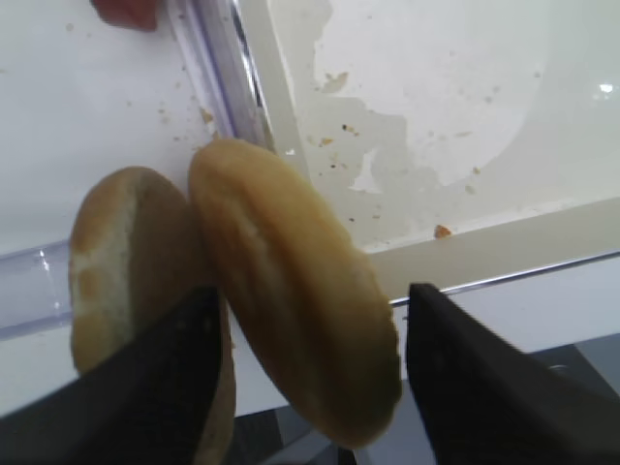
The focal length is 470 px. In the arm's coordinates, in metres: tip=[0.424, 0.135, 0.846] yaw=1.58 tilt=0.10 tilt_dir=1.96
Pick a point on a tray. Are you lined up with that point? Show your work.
Tray: at (504, 237)
Spot straight below the gripper: (315, 319)
Gap right in the picture ~ 0.082 m
Gap up in the picture ~ -0.007 m, after correcting for the viewing angle (in raw pixels, the point is above the landing spot)
Picture right, in the arm's axes = (cos(yaw), sin(yaw)) = (cos(1.58), sin(1.58)) = (-0.009, 1.000)
Picture up, in the arm's axes = (-sin(yaw), cos(yaw)) = (-1.000, -0.009)
Move = gap right * picture right + gap up * picture up = 0.082 * (-0.009, 1.000) + (-0.007) * (-1.000, -0.009) = (0.006, 0.082) m
Target = tip + move = (0.424, 0.135) + (0.006, 0.082) = (0.430, 0.217) m
Distance to move = sqrt(0.006**2 + 0.082**2) = 0.082 m
Lined up (within 0.02 m)? 0.082 >= 0.02, so no
